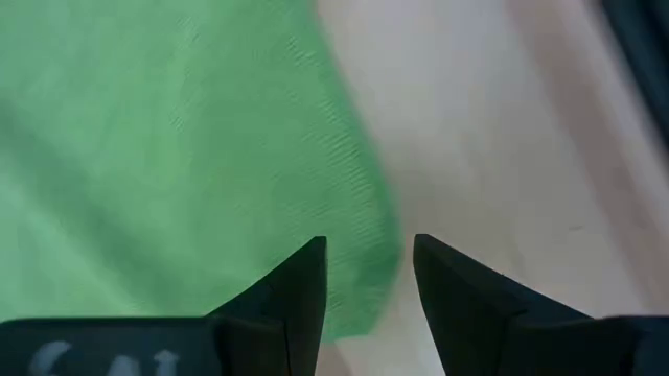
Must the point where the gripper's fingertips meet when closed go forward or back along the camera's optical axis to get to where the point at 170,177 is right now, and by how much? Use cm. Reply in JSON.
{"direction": "forward", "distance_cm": 2.3}

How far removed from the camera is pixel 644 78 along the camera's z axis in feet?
0.323

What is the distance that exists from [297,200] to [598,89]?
4.08 inches

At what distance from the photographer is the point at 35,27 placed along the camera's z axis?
14.0 cm

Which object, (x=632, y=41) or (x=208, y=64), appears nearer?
(x=632, y=41)

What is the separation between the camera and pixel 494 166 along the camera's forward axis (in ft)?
0.366

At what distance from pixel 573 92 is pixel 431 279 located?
75mm

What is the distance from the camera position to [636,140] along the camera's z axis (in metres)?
0.103

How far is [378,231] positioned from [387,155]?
0.089 feet

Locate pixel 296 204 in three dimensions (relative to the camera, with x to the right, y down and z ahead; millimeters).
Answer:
(-15, 5, 125)

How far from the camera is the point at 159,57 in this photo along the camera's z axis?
0.428ft

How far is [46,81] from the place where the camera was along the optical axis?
14.0 centimetres

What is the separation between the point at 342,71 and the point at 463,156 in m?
0.051

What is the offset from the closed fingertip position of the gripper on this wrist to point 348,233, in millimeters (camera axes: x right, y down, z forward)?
(-6, -4, 13)

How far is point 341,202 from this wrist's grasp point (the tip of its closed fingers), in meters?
0.022

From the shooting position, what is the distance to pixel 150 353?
3.6cm

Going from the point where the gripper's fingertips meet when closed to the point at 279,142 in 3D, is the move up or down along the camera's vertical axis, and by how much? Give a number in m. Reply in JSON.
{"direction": "up", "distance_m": 0.037}

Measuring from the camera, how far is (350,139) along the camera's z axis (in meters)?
0.119

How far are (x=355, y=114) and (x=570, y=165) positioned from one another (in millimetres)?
72

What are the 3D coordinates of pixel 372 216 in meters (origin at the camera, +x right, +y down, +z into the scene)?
(0.013, 0.009, 0.121)

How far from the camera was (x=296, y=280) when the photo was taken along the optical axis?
0.073 metres

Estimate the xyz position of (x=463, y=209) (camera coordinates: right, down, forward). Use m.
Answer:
(0.043, 0.006, 0.114)

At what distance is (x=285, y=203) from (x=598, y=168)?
0.343ft
